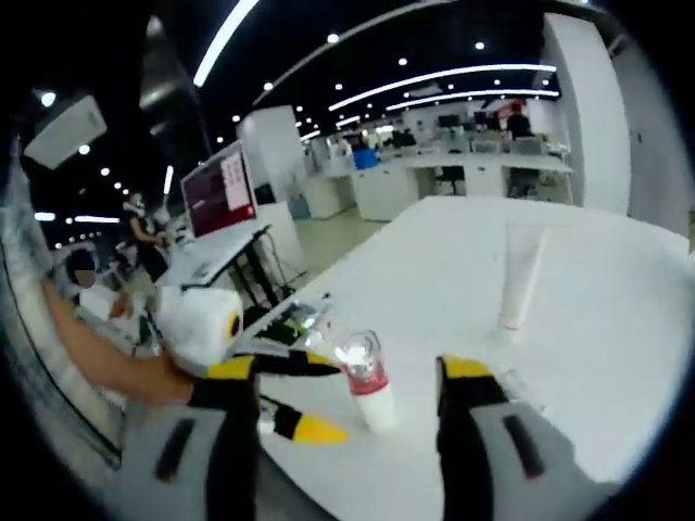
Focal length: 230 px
Looking at this photo, would you say the surface at (321, 134) is nearer to the camera than the surface at (270, 101)?
A: Yes B: No
Answer:
B
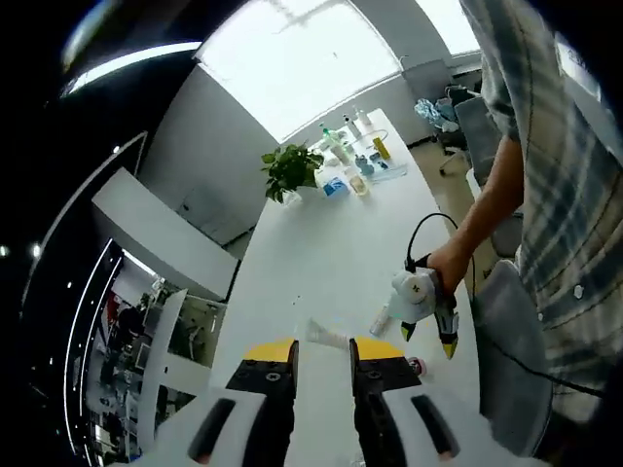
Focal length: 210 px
Looking at this photo, would you say the surface at (357, 241) is nearer to the camera than the surface at (198, 124)?
A: Yes B: No
Answer:
A
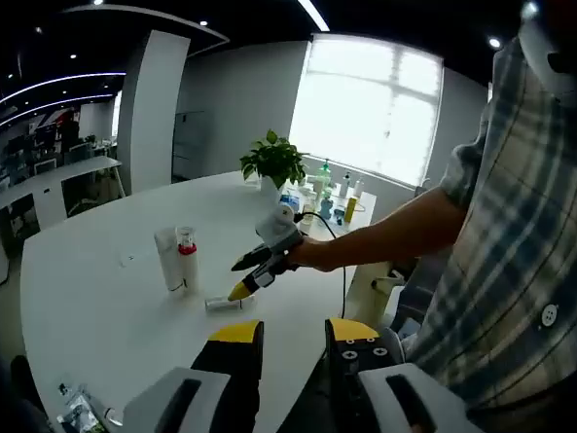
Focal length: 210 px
Looking at this photo, would you say the surface at (281, 54) is nearer to the camera than the surface at (175, 162)?
A: Yes B: No
Answer:
A
